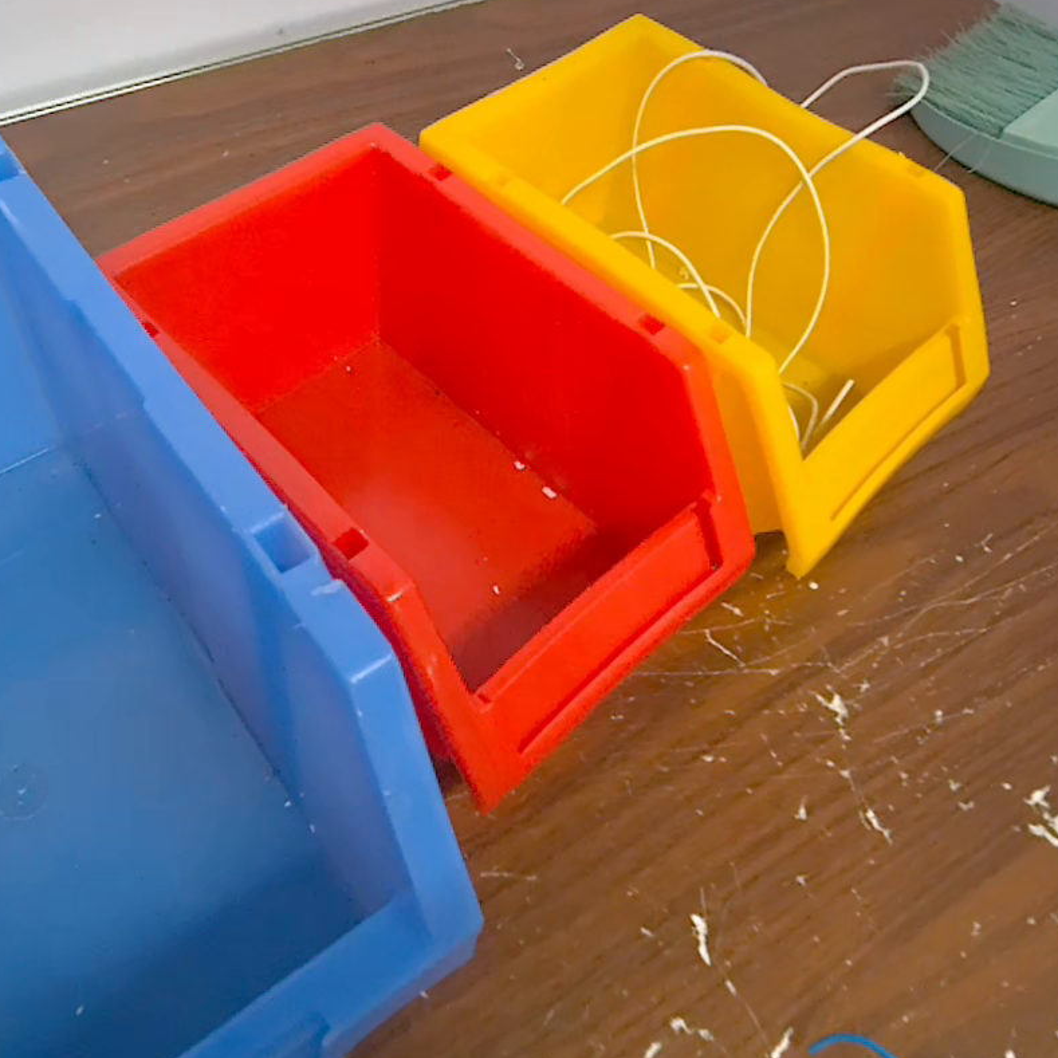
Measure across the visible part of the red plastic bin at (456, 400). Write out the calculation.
True span ≈ 18.5 cm
Edges: (297, 163), (644, 656)
Span in the image = √((644 − 297)² + (656 − 163)²) = 603 px
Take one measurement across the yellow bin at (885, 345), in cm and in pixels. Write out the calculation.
True span ≈ 18.5 cm
Edges: (584, 46), (926, 440)
Span in the image = √((926 − 584)² + (440 − 46)²) = 522 px
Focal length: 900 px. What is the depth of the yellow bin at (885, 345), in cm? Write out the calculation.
Depth = focal length × true span / span in the image = 900 × 18.5 / 522 = 31.9 cm
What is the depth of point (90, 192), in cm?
41.1
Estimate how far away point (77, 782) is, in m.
0.27
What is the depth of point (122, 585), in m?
0.30
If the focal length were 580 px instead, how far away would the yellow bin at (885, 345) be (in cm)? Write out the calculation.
Depth = focal length × true span / span in the image = 580 × 18.5 / 522 = 20.6 cm
